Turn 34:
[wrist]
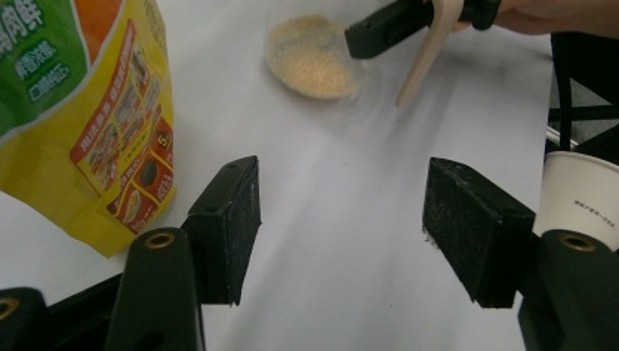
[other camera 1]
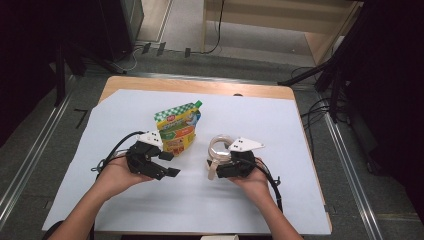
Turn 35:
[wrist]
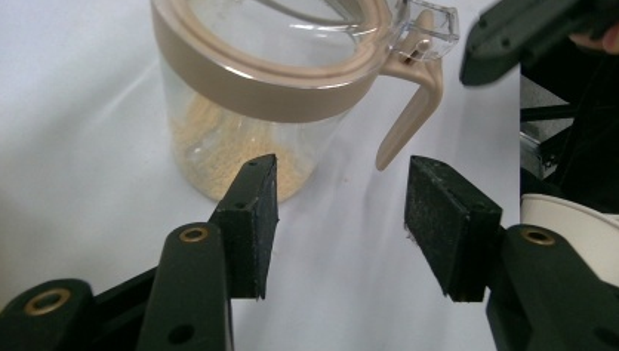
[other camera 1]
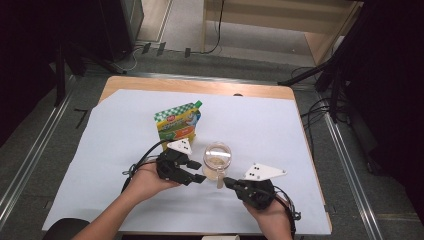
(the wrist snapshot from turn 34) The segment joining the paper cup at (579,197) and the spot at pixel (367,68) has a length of 0.190 m.
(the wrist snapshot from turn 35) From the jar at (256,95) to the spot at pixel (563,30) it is 0.122 m.
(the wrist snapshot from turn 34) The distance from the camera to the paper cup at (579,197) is 0.243 m.
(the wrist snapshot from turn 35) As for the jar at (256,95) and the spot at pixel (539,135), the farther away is the spot at pixel (539,135).
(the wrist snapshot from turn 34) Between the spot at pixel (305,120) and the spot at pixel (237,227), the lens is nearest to the spot at pixel (237,227).
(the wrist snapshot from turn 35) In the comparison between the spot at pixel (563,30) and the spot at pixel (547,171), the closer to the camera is the spot at pixel (563,30).
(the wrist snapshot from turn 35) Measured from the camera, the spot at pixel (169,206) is 0.155 m away.
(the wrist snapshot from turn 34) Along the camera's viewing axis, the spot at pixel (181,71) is 0.212 m out.
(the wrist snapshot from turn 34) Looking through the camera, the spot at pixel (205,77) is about 0.214 m away.
